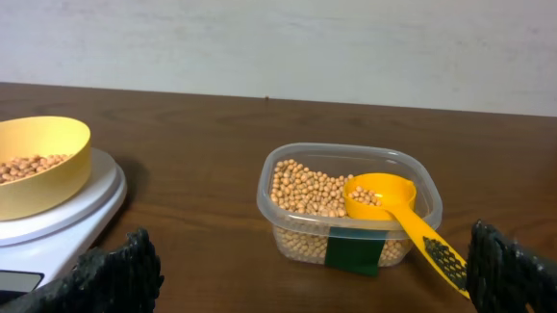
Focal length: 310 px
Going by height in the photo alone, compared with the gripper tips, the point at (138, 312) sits lower.
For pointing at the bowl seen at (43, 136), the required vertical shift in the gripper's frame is down.
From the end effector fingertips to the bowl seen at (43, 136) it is 353 millimeters.
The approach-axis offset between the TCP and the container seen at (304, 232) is 122 millimeters.
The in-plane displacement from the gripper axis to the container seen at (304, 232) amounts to 1 millimeter left and 88 millimeters down.
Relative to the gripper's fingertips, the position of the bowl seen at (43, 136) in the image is higher.
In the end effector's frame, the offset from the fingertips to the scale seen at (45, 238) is 224 millimeters left, 108 millimeters down and 136 millimeters forward.
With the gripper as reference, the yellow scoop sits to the right.
